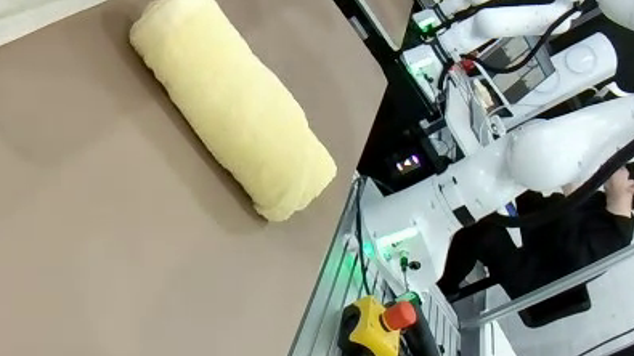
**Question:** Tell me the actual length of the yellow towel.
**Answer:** 21.1 cm

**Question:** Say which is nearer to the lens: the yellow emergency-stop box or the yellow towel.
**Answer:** the yellow towel

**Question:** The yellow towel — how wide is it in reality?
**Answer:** 8.2 cm

